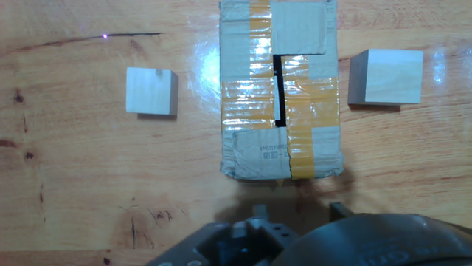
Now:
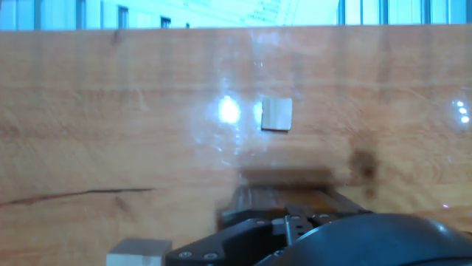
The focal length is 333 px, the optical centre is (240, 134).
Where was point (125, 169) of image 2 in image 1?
[138, 16]
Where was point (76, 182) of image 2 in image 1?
[97, 27]
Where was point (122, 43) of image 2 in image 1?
out of view
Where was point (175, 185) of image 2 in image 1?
[179, 30]
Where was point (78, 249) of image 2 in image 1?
[101, 82]
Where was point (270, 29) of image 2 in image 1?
out of view
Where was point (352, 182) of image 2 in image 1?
hidden
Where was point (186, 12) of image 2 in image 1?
out of view
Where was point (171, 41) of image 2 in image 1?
out of view
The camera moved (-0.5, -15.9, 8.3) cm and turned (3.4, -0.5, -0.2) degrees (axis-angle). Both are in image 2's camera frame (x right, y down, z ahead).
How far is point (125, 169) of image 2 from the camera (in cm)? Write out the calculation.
Same point in image 1: (138, 16)
Lens distortion: small
Corrected for the turn = (138, 16) rotated by (-3.4, 0.5, 0.2) degrees = (143, 38)
Disparity in y = 38 - 169 = -131 px
Pixels from centre = 38 - 134 = -96 px
Depth = (focal length * move down - pixels from centre * move ahead) / disparity = (333 * (-15.9) - (-96) * 8.3) / (-131) = (-5294.7 - (-796.8)) / (-131) = -4497.9 / (-131) = 34.3 cm
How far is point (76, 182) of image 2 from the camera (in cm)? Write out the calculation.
Same point in image 1: (97, 27)
Lens distortion: small
Corrected for the turn = (97, 27) rotated by (-3.4, 0.5, 0.2) degrees = (103, 48)
Disparity in y = 48 - 182 = -134 px
Pixels from centre = 48 - 134 = -86 px
Depth = (focal length * move down - pixels from centre * move ahead) / disparity = (333 * (-15.9) - (-86) * 8.3) / (-134) = (-5294.7 - (-713.8)) / (-134) = -4580.9 / (-134) = 34.2 cm
